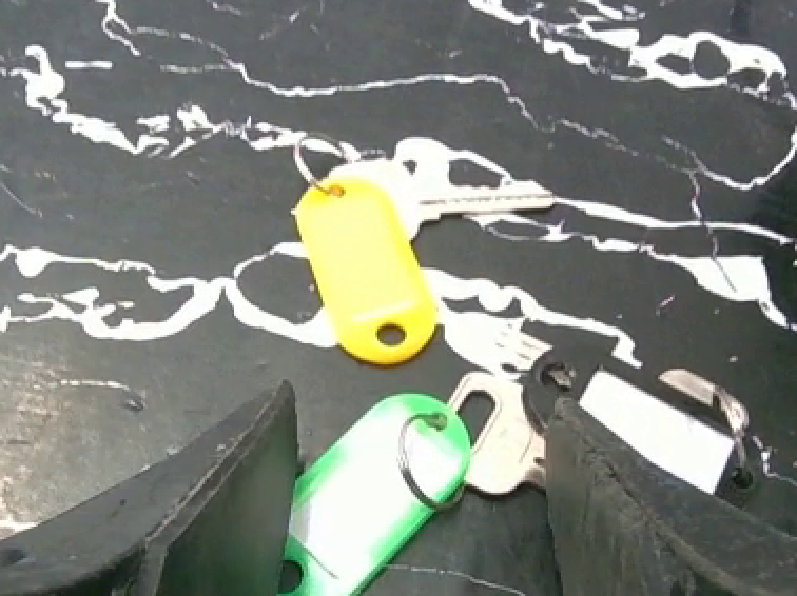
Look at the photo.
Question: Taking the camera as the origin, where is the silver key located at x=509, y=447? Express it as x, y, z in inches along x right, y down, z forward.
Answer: 0.7, 1.1, 6.3

